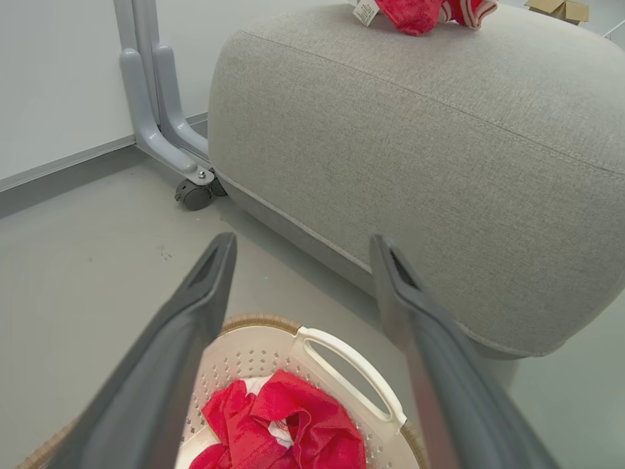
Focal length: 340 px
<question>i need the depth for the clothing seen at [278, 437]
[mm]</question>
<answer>321</answer>
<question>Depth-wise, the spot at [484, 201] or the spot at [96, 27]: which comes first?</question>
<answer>spot at [484, 201]</answer>
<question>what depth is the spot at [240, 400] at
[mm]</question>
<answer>337</answer>
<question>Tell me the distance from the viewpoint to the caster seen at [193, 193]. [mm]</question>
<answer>602</answer>
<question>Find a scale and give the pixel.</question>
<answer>not in view</answer>
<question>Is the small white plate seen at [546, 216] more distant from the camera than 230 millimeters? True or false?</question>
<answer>not in frame</answer>
